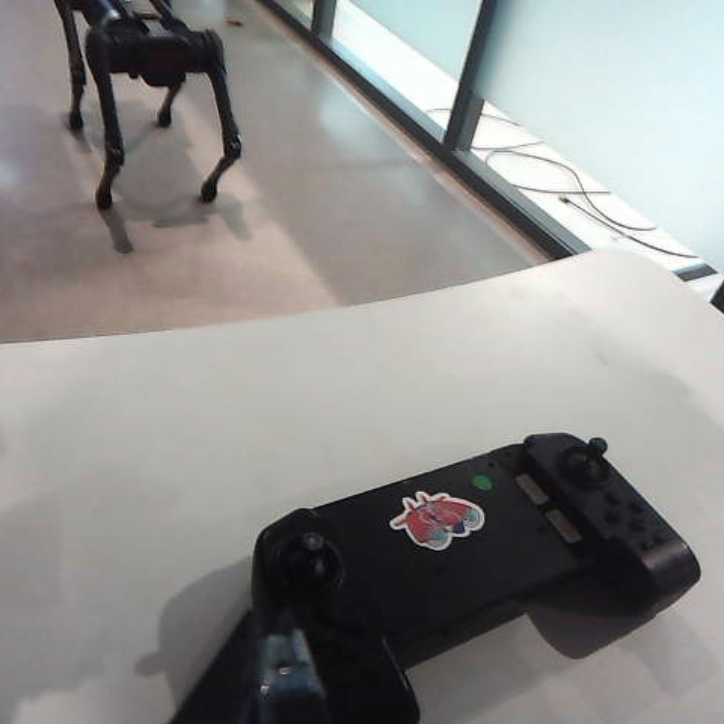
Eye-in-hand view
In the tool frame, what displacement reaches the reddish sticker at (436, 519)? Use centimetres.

Right: 6.2 centimetres, down: 16.2 centimetres, forward: 20.6 centimetres.

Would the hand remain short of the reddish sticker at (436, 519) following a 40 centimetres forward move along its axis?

No.

